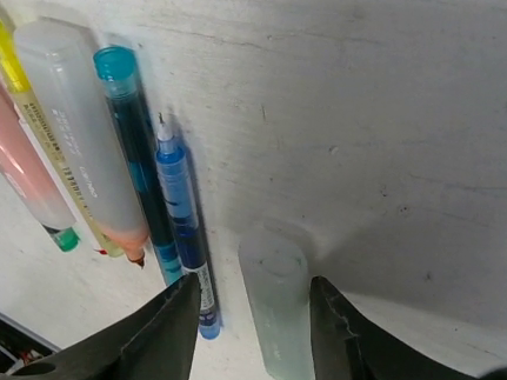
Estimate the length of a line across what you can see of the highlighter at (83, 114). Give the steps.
Actual size ≈ 8.5 cm
Opposite edges: (40, 21), (144, 246)
Apparent size = √((144 - 40)² + (246 - 21)²) = 248 px
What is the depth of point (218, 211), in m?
0.155
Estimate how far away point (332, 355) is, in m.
0.102
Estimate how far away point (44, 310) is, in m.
0.402
